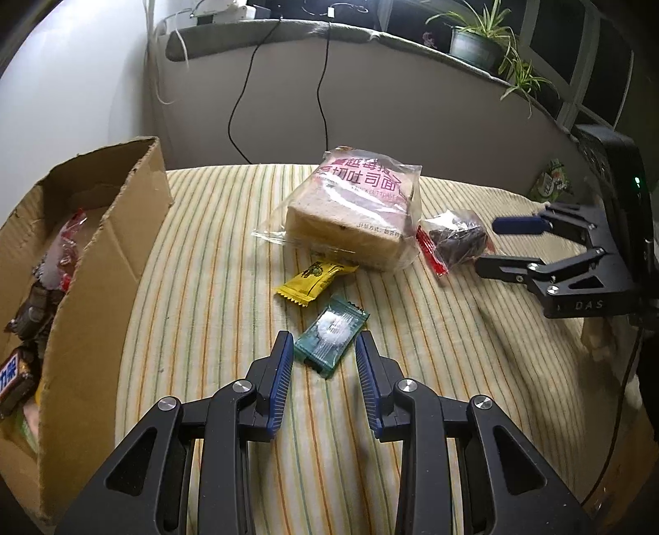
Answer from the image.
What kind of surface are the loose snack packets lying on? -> A striped cloth
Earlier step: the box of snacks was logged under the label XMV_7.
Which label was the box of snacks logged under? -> The box of snacks was logged under the label XMV_7.
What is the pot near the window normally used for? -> Holding a growing plant
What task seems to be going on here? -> Robot grippers seem to be sorting or packing snacks between the table and a cardboard box.
From the camera's point of view, is the surface at (288, 229) or the surface at (333, 128) farther away? -> surface at (333, 128)
Depth to the green candy packet near (332, 336), please. Answer in mm. Leave out the unit. -> 132
Give the depth of the yellow packet near (315, 277) relative to the camera. Answer in mm. Leave out the unit. -> 147
From the camera, how far is the striped cloth near (214, 264)? Answer in mm. Leave out the unit. -> 157
